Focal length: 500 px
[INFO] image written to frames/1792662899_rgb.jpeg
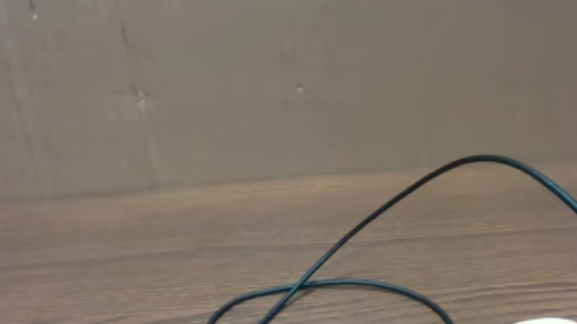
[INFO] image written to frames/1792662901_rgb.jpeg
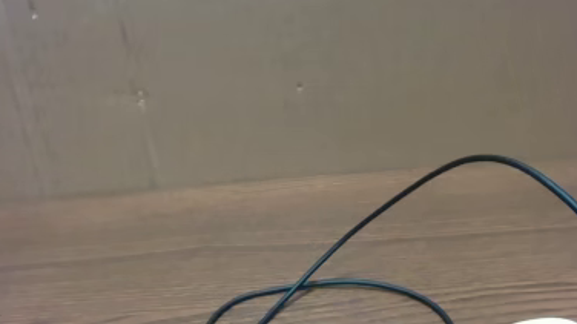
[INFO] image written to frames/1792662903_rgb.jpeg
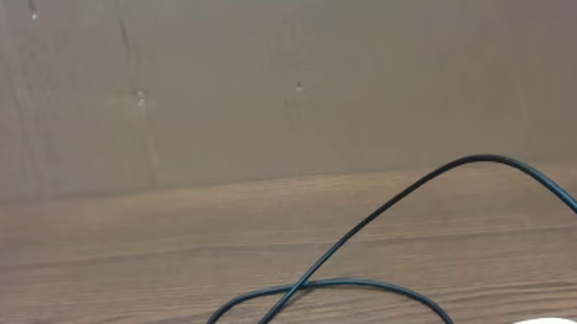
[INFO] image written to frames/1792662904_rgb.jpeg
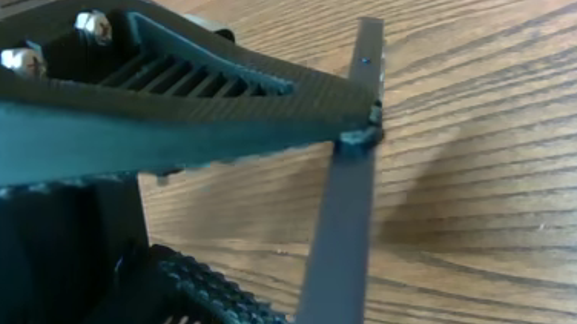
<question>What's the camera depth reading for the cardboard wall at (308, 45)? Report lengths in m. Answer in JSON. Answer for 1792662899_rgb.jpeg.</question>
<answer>{"result_m": 0.583}</answer>
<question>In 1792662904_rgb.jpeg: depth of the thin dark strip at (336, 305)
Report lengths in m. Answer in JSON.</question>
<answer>{"result_m": 0.059}</answer>
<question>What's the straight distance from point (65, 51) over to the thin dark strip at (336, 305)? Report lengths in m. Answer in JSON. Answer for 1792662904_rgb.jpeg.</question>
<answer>{"result_m": 0.076}</answer>
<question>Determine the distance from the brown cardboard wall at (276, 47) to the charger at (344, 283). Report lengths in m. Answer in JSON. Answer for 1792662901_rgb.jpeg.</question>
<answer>{"result_m": 0.296}</answer>
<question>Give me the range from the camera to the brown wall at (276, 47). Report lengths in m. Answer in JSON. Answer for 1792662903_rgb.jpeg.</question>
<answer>{"result_m": 0.585}</answer>
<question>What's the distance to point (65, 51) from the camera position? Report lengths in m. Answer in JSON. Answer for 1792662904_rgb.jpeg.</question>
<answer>{"result_m": 0.101}</answer>
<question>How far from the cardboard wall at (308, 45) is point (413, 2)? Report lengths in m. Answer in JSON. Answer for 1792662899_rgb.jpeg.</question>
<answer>{"result_m": 0.125}</answer>
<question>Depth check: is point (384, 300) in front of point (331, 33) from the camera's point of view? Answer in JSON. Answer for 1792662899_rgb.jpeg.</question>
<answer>{"result": true}</answer>
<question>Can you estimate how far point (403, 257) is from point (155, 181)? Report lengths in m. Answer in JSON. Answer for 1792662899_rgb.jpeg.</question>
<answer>{"result_m": 0.347}</answer>
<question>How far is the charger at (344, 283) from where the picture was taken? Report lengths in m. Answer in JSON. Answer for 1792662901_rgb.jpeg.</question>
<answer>{"result_m": 0.415}</answer>
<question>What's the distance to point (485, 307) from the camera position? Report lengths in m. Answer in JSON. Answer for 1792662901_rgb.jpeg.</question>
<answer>{"result_m": 0.372}</answer>
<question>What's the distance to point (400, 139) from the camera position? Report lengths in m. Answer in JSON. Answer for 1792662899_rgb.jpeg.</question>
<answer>{"result_m": 0.621}</answer>
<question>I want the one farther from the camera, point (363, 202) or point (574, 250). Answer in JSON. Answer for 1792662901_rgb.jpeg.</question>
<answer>{"result": "point (363, 202)"}</answer>
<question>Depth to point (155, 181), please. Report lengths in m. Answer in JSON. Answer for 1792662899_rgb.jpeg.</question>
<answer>{"result_m": 0.647}</answer>
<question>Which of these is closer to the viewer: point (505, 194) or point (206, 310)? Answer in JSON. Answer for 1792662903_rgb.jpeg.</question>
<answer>{"result": "point (206, 310)"}</answer>
